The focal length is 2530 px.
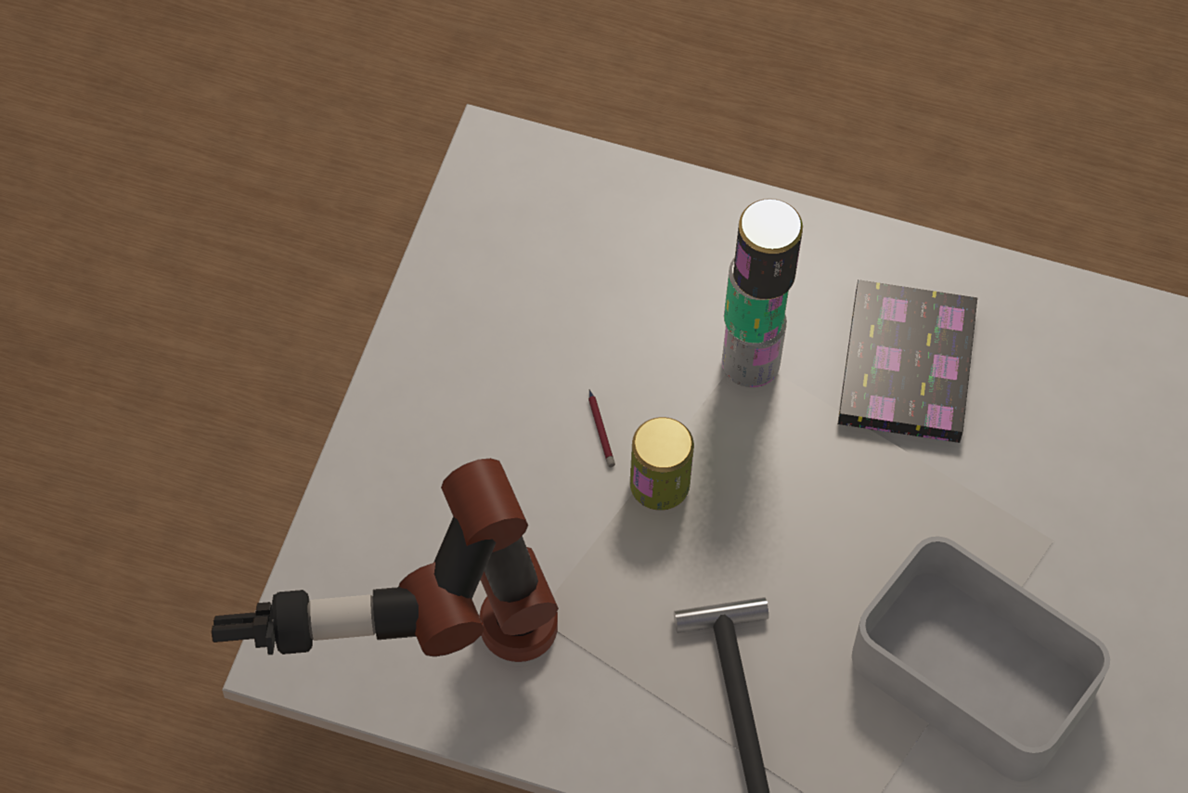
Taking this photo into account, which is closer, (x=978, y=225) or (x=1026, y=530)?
(x=1026, y=530)

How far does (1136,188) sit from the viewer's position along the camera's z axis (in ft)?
14.636

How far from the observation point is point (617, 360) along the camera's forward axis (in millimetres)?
3191

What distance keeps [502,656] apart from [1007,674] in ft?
1.953

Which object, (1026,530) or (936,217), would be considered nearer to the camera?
(1026,530)

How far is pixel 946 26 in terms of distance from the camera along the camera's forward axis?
4.628 meters

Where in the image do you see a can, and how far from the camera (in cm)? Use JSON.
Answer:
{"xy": [768, 249], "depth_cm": 288.3}

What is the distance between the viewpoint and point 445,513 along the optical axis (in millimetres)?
3083

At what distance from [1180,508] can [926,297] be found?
1.344ft

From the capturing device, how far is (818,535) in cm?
307.4

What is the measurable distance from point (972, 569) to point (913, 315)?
37.6 centimetres

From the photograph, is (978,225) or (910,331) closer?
(910,331)

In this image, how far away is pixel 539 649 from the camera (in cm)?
296.9

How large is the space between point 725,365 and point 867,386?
178 millimetres

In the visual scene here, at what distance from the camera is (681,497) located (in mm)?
3074

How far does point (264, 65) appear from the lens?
4.564 metres

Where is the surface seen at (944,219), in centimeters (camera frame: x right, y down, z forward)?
(61.2, -30.9, 442.3)

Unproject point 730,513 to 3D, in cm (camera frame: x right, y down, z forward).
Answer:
(16.7, 14.2, 308.7)
